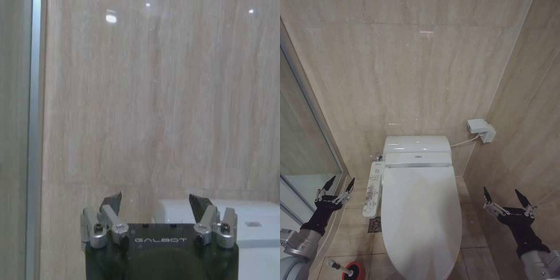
- From where the camera stands, is the spot at pixel (x=47, y=189) or the tank seen at (x=252, y=218) closer?
- the tank seen at (x=252, y=218)
- What is the depth value of the spot at pixel (x=245, y=39) (millimetres)?
- 710 mm
- Is the distance from the camera to the spot at pixel (x=246, y=68) smaller than the distance from the camera to the spot at pixel (x=17, y=132)?
- no
- In this picture, how far from the camera is the spot at pixel (x=5, y=23) (millimetres)?
- 562 mm
- Find the depth of the spot at pixel (x=178, y=168). I need it in millimetres.
- 700 mm
- Depth estimate for the spot at pixel (x=71, y=62), please. I need it in millimetres.
- 639 mm
